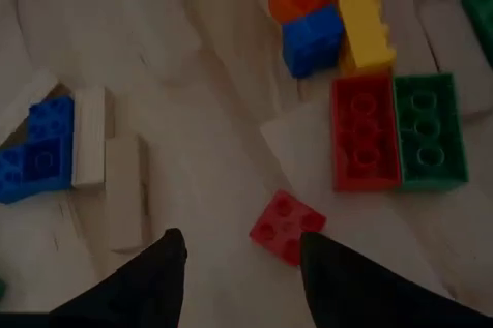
> If the pale tan block at [447, 26] tows the blue studded plastic brick at [52, 113] behind it, which way is the pair heading in the image, right or left?
Options: right | left
right
> If the image is turned a quarter turn counterclockwise, does the pale tan block at [447, 26] end up lower or higher than the blue studded plastic brick at [52, 113]?
Options: lower | higher
higher
> Sweeping upward from the bottom border of the picture, would the tan wooden block at [93, 98] be reached before the pale tan block at [447, 26]?
Options: yes | no
yes
> Relative to the tan wooden block at [93, 98], does the gripper go away from or toward it when sliding slightly left in the camera's view?
Options: toward | away from
toward
> Seen from the wrist camera, if the arm fetches the tan wooden block at [93, 98] and brings it back to the gripper's starting point, is the trip out a move to the left?
Options: no | yes
yes
